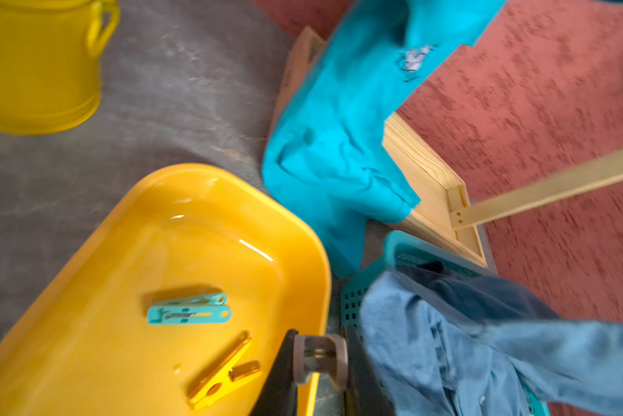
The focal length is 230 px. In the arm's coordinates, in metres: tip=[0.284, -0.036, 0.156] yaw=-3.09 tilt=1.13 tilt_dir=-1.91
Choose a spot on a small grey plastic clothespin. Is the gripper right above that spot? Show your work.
Small grey plastic clothespin: at (320, 356)
Where the gripper would land: (211, 344)
Error right in the image ≈ -0.012 m, ignoring height (the point only appears right of the landing spot because of the viewpoint)
Error up in the image ≈ -0.005 m
Image right, in the arm's axes = (cos(yaw), sin(yaw)) = (cos(-3.09), sin(-3.09)) = (-0.999, -0.052)
Image up, in the arm's axes = (-sin(yaw), cos(yaw)) = (0.052, -0.999)
Move = error right × image right + error up × image up = -0.012 × (-0.999, -0.052) + (-0.005) × (0.052, -0.999) = (0.012, 0.006) m
Goal = tip + move = (0.284, -0.036) + (0.012, 0.006) = (0.296, -0.030) m
Distance to move = √(0.012² + 0.006²) = 0.013 m
Lined up (within 0.02 m)? 0.013 < 0.02, so yes
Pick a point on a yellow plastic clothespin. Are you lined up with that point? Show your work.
Yellow plastic clothespin: at (223, 375)
Where the gripper would land: (211, 344)
Error right in the image ≈ 0.011 m
Error up in the image ≈ -0.020 m
Image right, in the arm's axes = (cos(yaw), sin(yaw)) = (cos(-3.09), sin(-3.09)) = (-0.999, -0.052)
Image up, in the arm's axes = (-sin(yaw), cos(yaw)) = (0.052, -0.999)
Move = error right × image right + error up × image up = 0.011 × (-0.999, -0.052) + (-0.020) × (0.052, -0.999) = (-0.012, 0.019) m
Goal = tip + move = (0.284, -0.036) + (-0.012, 0.019) = (0.272, -0.017) m
Distance to move = √((-0.012)² + 0.019²) = 0.022 m
Lined up (within 0.02 m)? 0.022 ≥ 0.02, so no
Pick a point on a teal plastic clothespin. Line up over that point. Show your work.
Teal plastic clothespin: at (188, 312)
Where the gripper would land: (211, 344)
Error right in the image ≈ -0.025 m
Error up in the image ≈ 0.019 m
Image right, in the arm's axes = (cos(yaw), sin(yaw)) = (cos(-3.09), sin(-3.09)) = (-0.999, -0.052)
Image up, in the arm's axes = (-sin(yaw), cos(yaw)) = (0.052, -0.999)
Move = error right × image right + error up × image up = -0.025 × (-0.999, -0.052) + 0.019 × (0.052, -0.999) = (0.026, -0.018) m
Goal = tip + move = (0.284, -0.036) + (0.026, -0.018) = (0.310, -0.054) m
Distance to move = √(0.026² + (-0.018)²) = 0.032 m
Lined up before moving (within 0.02 m)? 0.032 ≥ 0.02, so no
